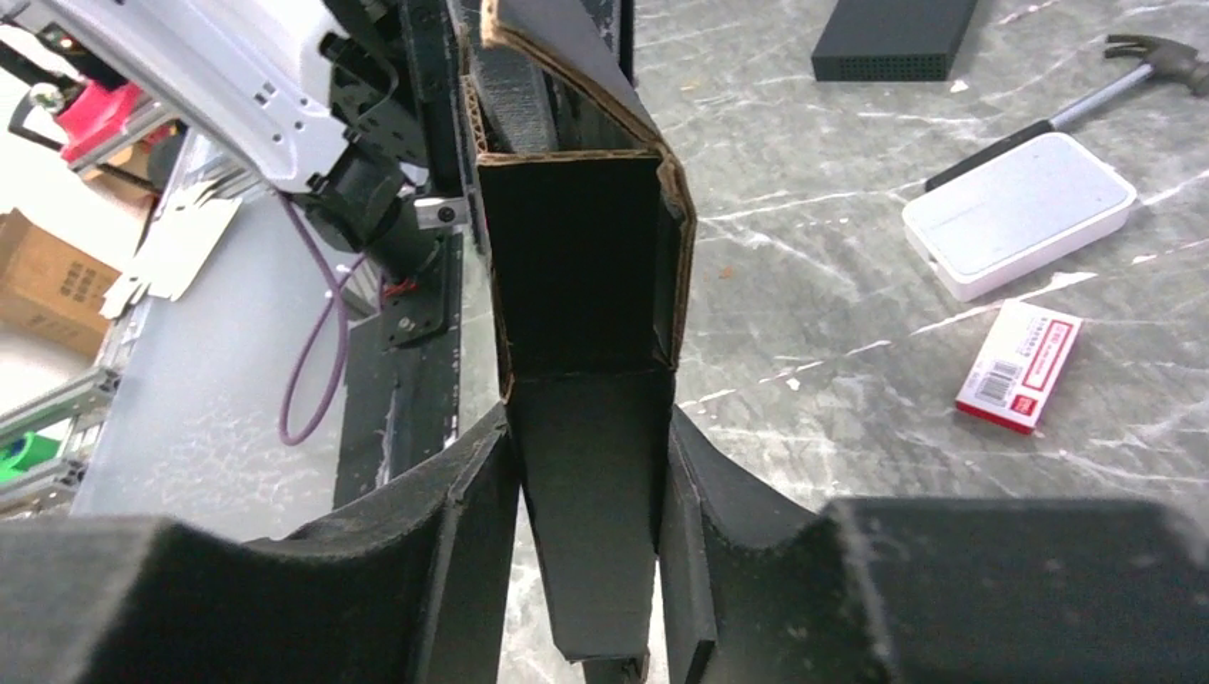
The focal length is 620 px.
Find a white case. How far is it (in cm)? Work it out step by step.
Location: (1020, 214)
Endpoints: (993, 158), (1046, 264)
Size in the image = √((1046 − 993)² + (264 − 158)²) = 119 px
Real size ≈ 7.4 cm
Depth = focal length × real size / size in the image = 620 × 7.4 / 119 = 38.6 cm
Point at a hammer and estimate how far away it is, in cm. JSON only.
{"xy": [1168, 59], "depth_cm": 37.5}
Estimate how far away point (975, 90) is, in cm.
44.0
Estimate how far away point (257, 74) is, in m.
0.422
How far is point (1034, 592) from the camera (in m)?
0.031
